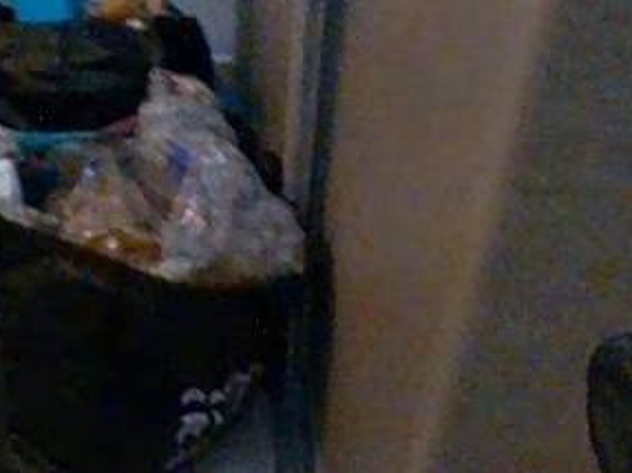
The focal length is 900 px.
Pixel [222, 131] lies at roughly 91 cm from the camera.
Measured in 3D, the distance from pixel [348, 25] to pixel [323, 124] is 13 cm.
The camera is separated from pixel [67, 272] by 82 cm.
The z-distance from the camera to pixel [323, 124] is 94 cm.
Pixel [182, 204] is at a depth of 85 cm.
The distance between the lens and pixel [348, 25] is 84 cm.
